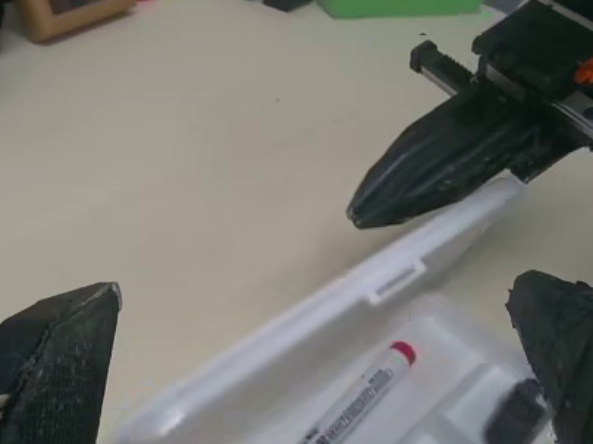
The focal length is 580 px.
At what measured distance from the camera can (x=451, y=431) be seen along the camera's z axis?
25.9cm

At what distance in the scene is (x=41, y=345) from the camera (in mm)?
70

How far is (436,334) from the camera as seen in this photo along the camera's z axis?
30.0 cm

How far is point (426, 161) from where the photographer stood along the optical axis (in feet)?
0.73

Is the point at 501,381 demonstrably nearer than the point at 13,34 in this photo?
Yes

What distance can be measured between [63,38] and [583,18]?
0.48 meters

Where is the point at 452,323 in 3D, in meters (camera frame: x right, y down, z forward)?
(0.082, 0.054, 0.309)

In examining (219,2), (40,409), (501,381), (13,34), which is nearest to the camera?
(40,409)

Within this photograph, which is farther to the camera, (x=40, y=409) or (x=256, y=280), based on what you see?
(x=256, y=280)

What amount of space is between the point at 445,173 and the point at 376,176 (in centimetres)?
2.6

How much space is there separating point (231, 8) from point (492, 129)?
0.52m

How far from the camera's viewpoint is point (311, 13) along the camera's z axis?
0.69 metres

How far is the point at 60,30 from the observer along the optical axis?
547 mm

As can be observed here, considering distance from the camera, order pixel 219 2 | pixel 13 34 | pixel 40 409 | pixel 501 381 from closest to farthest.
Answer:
1. pixel 40 409
2. pixel 501 381
3. pixel 13 34
4. pixel 219 2

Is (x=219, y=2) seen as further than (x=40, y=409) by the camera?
Yes

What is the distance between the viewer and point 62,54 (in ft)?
1.73

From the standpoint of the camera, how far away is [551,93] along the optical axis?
0.708 feet

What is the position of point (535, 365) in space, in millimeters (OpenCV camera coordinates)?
(38, 23, 93)

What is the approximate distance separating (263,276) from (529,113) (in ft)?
0.52

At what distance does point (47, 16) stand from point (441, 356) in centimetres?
46.8

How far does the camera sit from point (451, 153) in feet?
0.73

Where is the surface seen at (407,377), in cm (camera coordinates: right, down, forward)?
(5.3, 7.4, 27.7)
